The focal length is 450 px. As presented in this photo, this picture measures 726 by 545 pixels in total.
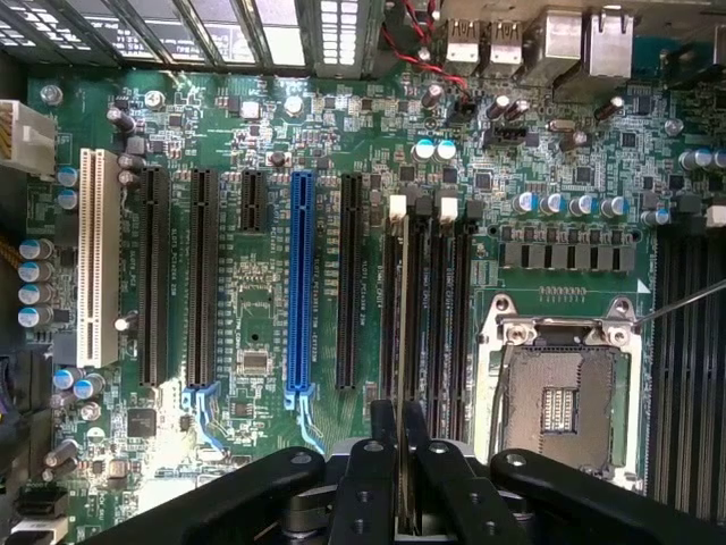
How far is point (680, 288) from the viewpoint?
0.655ft

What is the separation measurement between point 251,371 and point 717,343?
210 millimetres

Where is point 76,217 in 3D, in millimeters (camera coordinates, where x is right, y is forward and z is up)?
(-117, 181, 25)

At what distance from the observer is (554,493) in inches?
3.50

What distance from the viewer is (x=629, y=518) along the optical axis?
0.078 metres

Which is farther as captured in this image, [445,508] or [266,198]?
[266,198]

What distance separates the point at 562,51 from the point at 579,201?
6.0 cm

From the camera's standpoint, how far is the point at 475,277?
0.642ft

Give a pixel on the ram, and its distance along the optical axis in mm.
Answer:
(398,329), 192 mm

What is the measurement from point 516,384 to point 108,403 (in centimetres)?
17.6

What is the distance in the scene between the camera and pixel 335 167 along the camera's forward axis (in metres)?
0.192

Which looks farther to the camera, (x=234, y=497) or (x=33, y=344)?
(x=33, y=344)

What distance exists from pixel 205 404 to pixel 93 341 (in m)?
0.050

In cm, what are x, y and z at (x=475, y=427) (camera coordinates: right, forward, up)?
(5.0, 19.6, -6.6)

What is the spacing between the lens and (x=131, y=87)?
0.185 meters

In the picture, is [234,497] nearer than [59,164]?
Yes

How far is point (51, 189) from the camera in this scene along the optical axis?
0.183 m

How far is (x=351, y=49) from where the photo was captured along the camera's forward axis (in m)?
0.165
